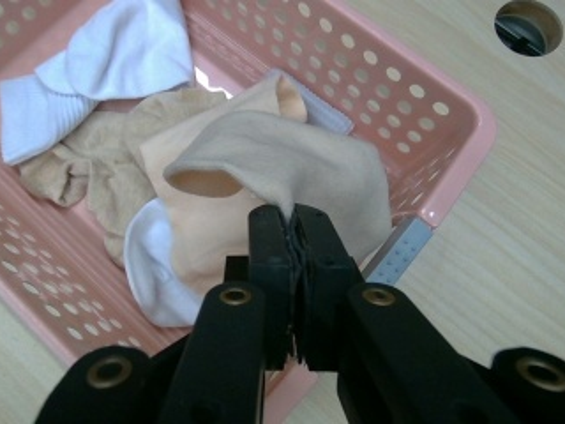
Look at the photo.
| closer: the beige sock near x=293, y=163 or the tan sock near x=99, y=166 | The beige sock |
| viewer distance to pixel x=327, y=78 | 9.6 inches |
| lens-to-white sock near x=99, y=53 distance | 9.6 inches |
| distance from camera to the pink perforated basket near x=442, y=124 | 8.2 inches |
